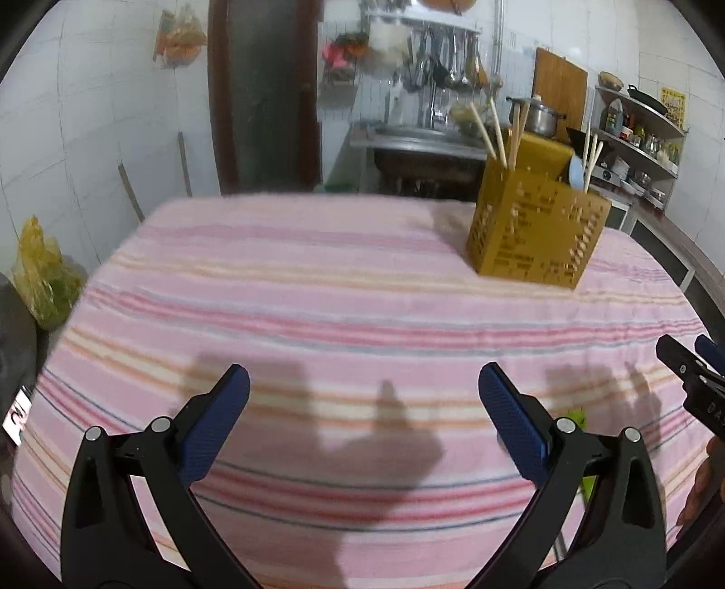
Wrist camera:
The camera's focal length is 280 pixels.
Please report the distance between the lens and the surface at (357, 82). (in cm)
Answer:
115.0
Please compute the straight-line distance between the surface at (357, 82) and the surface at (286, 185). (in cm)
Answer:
73.6
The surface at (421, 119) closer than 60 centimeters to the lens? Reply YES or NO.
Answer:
NO.
